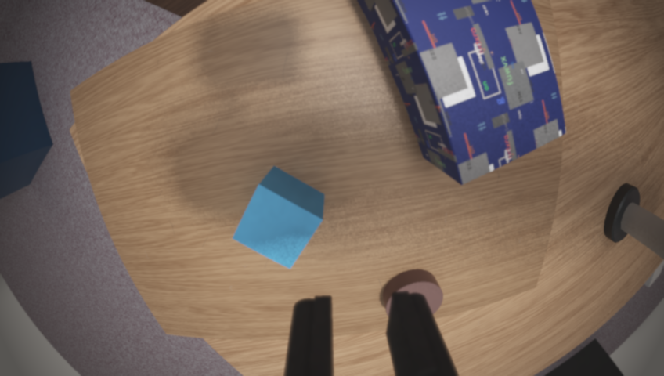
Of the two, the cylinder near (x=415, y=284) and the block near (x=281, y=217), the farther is the cylinder.
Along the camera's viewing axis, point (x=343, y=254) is 23.6 cm out.
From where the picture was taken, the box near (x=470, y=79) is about 12.0 cm away.
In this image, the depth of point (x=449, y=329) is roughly 27.8 cm.
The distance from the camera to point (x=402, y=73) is 15.9 cm.
